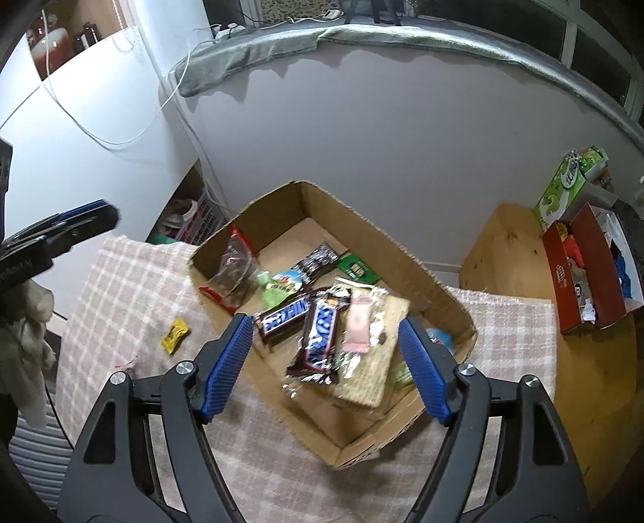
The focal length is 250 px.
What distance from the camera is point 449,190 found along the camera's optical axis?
0.632m

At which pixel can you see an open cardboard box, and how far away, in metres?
(407, 257), 0.218 metres

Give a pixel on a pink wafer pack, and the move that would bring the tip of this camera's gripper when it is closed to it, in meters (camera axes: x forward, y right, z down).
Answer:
[358,326], offset (0.072, 0.028, 0.024)

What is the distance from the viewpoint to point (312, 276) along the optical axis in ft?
0.889

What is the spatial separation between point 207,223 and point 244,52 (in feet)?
2.054

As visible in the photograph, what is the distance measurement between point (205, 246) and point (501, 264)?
0.719 metres

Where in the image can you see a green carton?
[564,188]

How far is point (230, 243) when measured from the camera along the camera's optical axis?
25.9cm

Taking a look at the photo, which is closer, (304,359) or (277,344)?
(304,359)

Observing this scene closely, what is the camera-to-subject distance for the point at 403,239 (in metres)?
0.873

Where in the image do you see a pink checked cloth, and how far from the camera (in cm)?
(120,281), 32.2 cm

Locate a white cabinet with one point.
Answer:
[60,160]

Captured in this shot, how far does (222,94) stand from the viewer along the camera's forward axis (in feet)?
1.650

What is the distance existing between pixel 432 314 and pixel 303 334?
126 millimetres

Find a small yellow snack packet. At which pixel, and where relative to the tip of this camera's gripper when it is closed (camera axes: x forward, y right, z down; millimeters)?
(174, 334), offset (127, -185, 63)

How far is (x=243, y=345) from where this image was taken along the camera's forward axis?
3.98 inches

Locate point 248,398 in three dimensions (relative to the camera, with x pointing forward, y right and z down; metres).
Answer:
(0.221, -0.079, 0.152)

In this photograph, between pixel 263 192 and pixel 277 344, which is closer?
pixel 277 344

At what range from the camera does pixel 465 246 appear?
0.821 meters

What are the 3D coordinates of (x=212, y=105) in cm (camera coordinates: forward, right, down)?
(53.3, -29.9, -40.2)

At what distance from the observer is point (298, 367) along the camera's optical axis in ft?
0.595

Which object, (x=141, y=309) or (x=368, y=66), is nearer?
(x=141, y=309)

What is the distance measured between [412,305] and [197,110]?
2.329ft
